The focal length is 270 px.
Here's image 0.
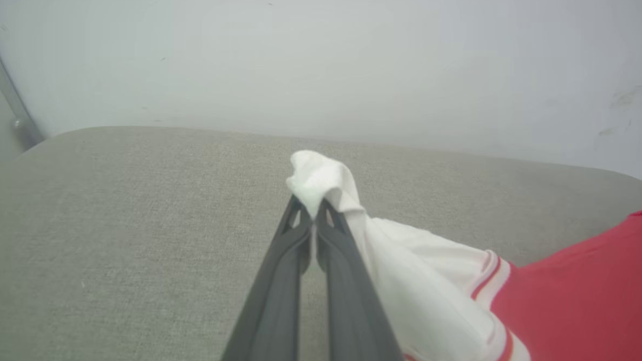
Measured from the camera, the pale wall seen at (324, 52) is 51.3 centimeters away.
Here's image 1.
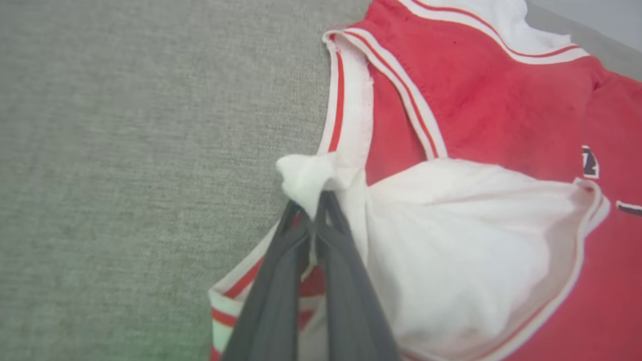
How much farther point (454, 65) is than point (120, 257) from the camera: 7.1 centimeters.
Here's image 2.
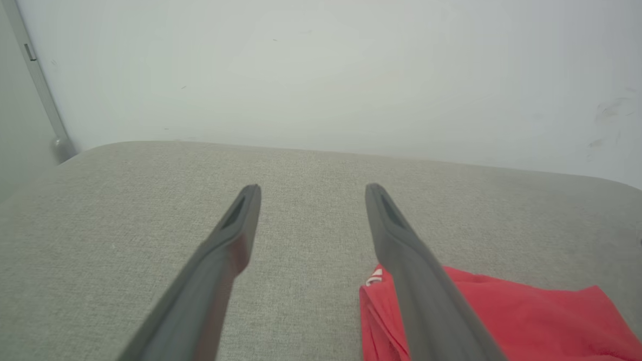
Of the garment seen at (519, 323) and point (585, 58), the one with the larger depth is point (585, 58).
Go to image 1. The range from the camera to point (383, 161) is 12.7 centimeters.
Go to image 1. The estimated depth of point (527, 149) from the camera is 14.7 centimeters.
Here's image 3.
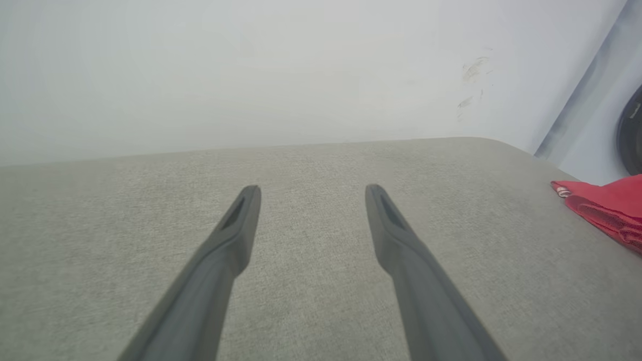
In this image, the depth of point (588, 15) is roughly 69.3 centimeters.
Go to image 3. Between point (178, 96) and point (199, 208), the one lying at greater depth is point (178, 96).
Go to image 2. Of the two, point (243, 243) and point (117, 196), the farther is point (117, 196).
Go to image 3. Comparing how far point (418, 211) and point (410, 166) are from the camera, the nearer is point (418, 211).
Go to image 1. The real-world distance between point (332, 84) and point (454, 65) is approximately 8.1 centimeters.
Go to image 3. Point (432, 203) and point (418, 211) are 3.0 centimeters apart.
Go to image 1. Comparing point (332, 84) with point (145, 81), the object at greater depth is point (332, 84).
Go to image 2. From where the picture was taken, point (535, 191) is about 41.6 centimeters away.
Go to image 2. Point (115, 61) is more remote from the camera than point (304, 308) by 36.9 centimeters.
